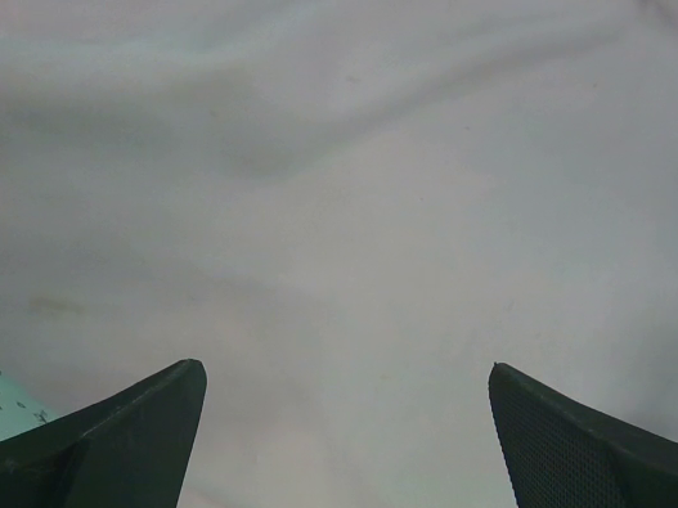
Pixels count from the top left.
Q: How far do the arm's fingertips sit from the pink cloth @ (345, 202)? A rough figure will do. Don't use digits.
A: Eleven centimetres.
